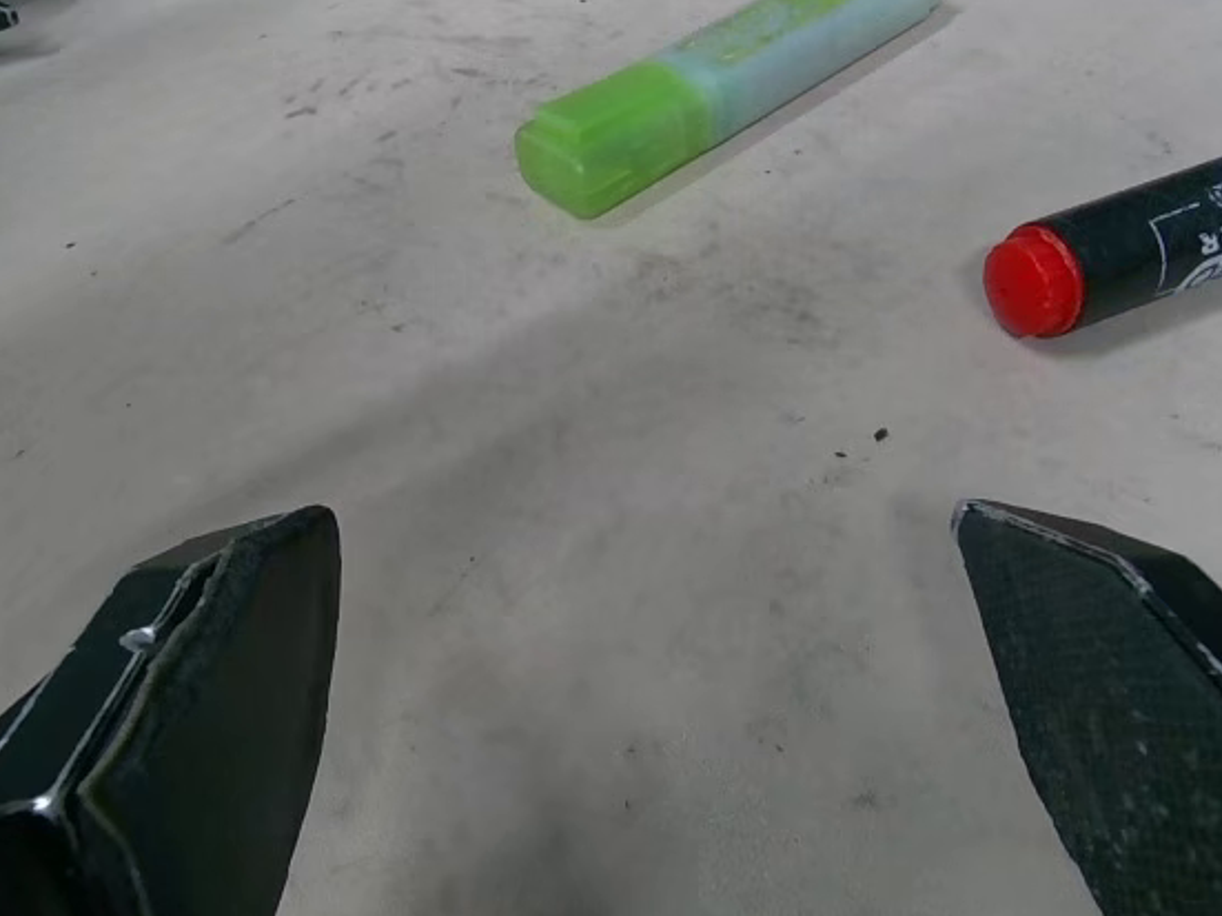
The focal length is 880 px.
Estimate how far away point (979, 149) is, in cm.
16.9
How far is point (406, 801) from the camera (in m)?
0.10
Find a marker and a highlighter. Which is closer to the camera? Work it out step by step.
Marker: at (1134, 242), depth ≈ 13.1 cm
Highlighter: at (732, 76), depth ≈ 17.9 cm
Depths: 13.1 < 17.9
Answer: marker
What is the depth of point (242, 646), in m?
0.07
